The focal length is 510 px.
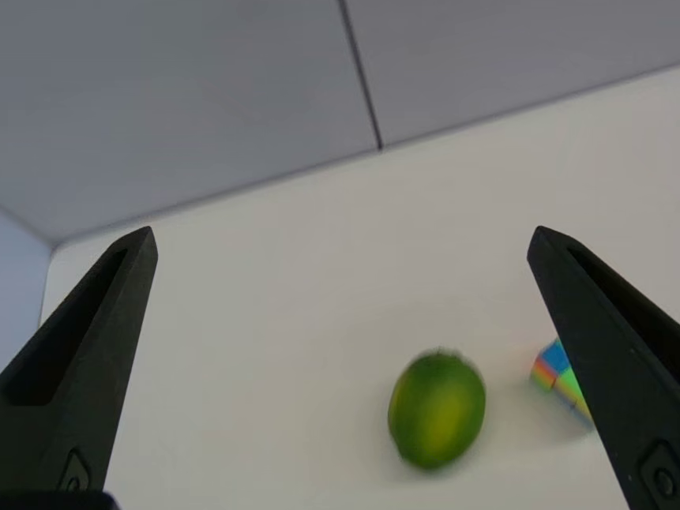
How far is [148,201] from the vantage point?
550 millimetres

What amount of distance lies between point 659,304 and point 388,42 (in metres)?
0.299

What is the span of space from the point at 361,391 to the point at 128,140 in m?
0.312

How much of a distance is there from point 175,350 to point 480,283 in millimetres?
294

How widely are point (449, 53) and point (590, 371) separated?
399 millimetres

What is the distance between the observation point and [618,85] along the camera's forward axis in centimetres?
51.7

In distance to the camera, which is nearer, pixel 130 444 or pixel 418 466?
pixel 418 466

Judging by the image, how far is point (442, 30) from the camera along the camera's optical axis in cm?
42.3

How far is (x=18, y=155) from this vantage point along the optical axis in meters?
0.457

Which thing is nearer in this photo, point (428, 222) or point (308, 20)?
point (308, 20)

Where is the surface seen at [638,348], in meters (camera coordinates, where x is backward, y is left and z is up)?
(-0.085, -0.049, -0.015)

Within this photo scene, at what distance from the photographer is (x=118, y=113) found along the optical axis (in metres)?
0.436

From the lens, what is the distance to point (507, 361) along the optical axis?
41.4 cm

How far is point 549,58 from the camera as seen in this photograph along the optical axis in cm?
47.0

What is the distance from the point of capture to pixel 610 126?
0.497 metres

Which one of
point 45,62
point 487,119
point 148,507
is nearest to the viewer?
point 45,62

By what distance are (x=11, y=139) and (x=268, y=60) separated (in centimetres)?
24.2

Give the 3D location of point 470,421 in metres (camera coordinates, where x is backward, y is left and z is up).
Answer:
(-0.349, -0.088, -0.114)

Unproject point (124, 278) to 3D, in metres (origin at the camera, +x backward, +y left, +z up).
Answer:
(-0.098, 0.043, -0.005)

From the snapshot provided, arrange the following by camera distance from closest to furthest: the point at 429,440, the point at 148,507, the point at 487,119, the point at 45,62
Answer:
the point at 429,440
the point at 45,62
the point at 148,507
the point at 487,119

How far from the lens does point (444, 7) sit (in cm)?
40.4

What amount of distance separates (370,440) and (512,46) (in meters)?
0.355

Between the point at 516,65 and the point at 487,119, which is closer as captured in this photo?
the point at 516,65
